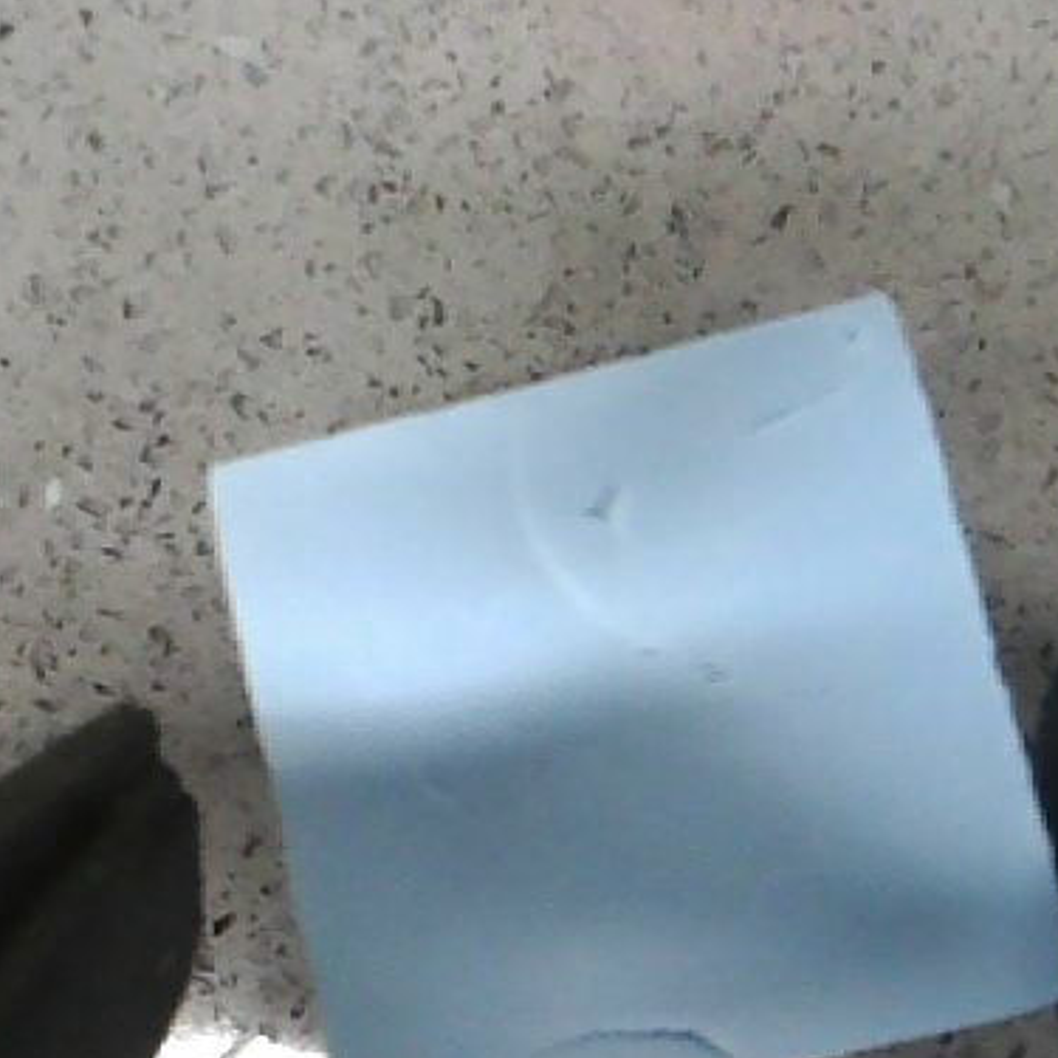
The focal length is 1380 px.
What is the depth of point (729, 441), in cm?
11.4
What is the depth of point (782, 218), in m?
0.178
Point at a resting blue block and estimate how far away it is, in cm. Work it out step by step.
Pixel: (633, 715)
Edges: (286, 826), (988, 643)
Apparent size = √((988 − 286)² + (826 − 643)²) = 725 px
True size ≈ 5.8 cm
Depth = focal length × true size ÷ apparent size = 1380 × 5.8 ÷ 725 = 11.0 cm
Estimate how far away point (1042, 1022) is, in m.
0.165
